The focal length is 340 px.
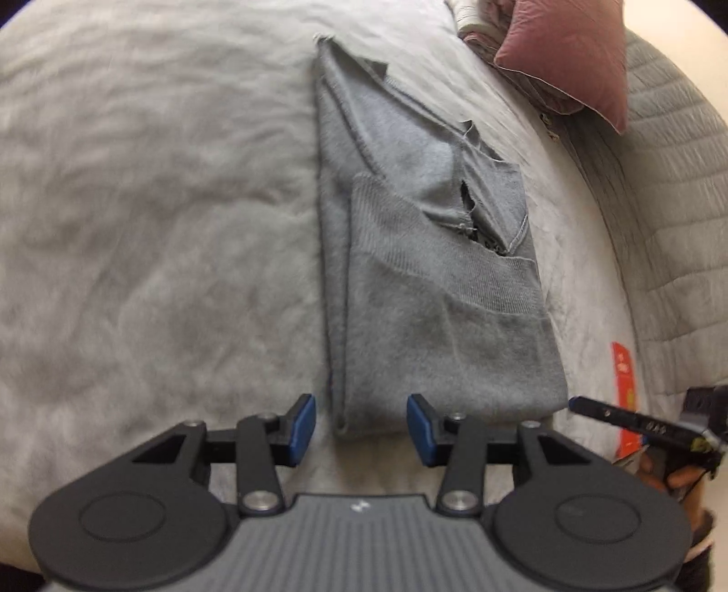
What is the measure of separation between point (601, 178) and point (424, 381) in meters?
1.02

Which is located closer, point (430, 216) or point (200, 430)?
point (200, 430)

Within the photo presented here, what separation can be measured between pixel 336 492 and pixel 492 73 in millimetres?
1020

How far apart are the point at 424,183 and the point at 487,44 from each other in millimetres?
850

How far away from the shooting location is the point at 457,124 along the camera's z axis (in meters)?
0.40

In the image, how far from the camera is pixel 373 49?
0.35 m

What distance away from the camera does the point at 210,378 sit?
0.15m

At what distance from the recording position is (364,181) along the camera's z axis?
0.744ft

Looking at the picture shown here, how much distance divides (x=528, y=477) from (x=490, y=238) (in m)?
0.31

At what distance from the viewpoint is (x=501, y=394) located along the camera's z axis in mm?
252

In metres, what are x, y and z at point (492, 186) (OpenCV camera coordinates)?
(0.168, -0.171, 0.385)

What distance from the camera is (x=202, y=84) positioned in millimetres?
188

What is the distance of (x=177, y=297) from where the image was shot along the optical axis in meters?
0.15

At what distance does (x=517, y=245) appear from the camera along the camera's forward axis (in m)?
0.36

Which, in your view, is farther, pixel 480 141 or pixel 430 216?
pixel 480 141

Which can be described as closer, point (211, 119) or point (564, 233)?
point (211, 119)

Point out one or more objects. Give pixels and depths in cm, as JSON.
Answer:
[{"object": "bed", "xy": [149, 217], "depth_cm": 14.9}]

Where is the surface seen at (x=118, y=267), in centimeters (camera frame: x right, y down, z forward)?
(-11.8, -2.6, 13.4)
